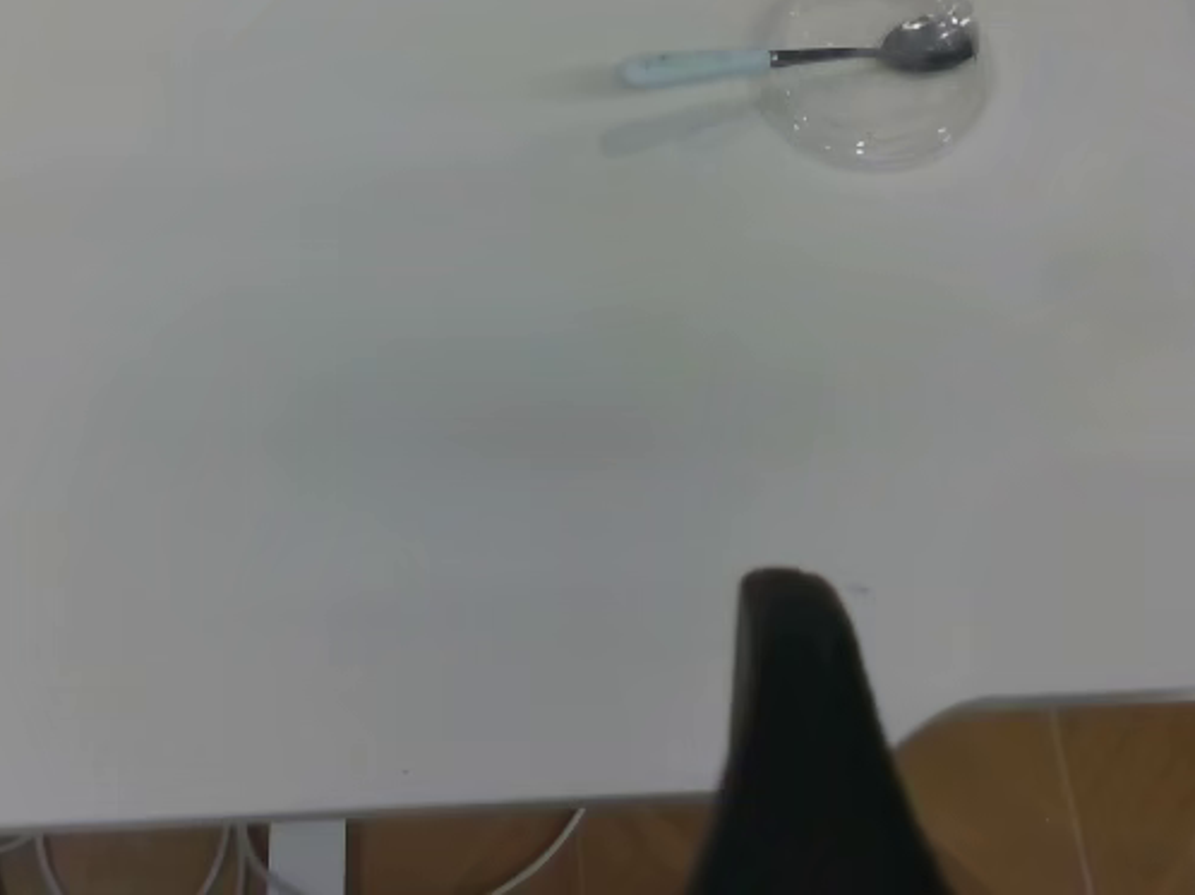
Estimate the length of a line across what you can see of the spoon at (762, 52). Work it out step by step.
True size ≈ 13.0 cm
Endpoints: (626, 60), (976, 41)
Size in pixels = √((976 − 626)² + (60 − 41)²) = 351 px
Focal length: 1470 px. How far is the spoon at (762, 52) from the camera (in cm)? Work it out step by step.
Distance = focal length × true size / size in pixels = 1470 × 13.0 / 351 = 54.4 cm
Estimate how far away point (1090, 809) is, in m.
1.153
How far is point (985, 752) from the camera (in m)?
1.170
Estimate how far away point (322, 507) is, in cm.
48.1
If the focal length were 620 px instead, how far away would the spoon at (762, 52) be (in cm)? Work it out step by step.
Distance = focal length × true size / size in pixels = 620 × 13.0 / 351 = 23.0 cm
